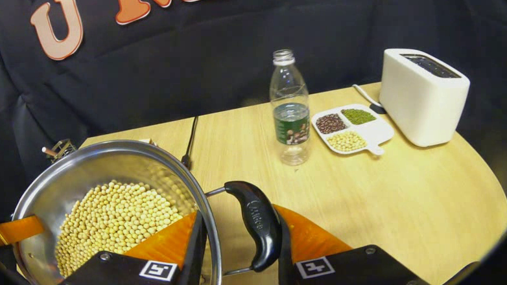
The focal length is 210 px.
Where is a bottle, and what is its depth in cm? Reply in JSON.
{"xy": [288, 87], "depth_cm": 28.9}
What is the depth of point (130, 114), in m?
0.69
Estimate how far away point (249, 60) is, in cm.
61.7
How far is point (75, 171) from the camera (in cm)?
20.8
